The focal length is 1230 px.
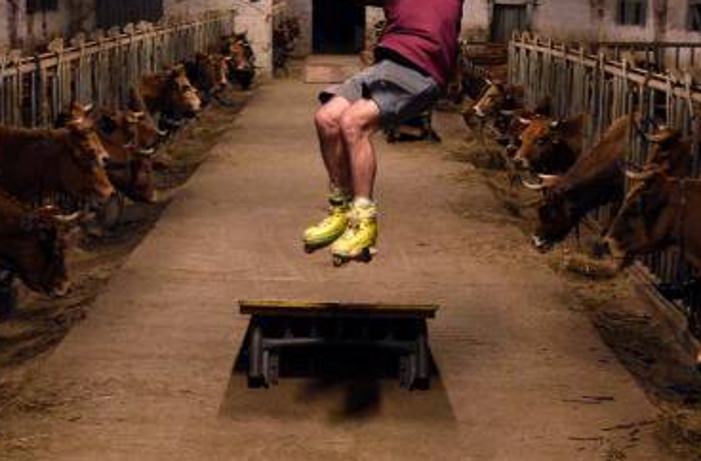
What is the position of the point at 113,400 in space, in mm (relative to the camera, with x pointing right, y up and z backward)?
(-1324, -955, -6935)

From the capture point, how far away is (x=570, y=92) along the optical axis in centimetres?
1406

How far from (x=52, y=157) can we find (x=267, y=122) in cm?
1091

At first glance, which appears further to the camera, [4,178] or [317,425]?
[4,178]

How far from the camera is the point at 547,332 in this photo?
27.8 ft

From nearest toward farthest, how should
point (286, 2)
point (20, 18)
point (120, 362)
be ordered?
point (120, 362)
point (20, 18)
point (286, 2)

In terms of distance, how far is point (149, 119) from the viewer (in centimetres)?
1550

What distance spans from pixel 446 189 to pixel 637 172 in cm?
561

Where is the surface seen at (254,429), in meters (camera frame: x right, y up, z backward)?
(-0.51, -1.05, -6.53)

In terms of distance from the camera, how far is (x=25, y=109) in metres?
11.6

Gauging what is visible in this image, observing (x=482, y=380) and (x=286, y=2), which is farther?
(x=286, y=2)

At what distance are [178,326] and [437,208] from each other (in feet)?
16.8

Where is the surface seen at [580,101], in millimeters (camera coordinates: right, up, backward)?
(2485, 1390, -13263)

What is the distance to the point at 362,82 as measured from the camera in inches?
257

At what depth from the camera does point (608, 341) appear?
8818 mm

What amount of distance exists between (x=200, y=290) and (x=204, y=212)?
3148mm

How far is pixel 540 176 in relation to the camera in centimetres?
1118

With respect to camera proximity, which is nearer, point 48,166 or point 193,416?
point 193,416

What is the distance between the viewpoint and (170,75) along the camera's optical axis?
17.9m

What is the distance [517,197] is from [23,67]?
6.17 metres

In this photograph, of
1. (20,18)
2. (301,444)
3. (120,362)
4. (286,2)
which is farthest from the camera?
(286,2)

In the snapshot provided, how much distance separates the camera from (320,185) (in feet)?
46.3

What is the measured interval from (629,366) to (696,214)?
112 centimetres
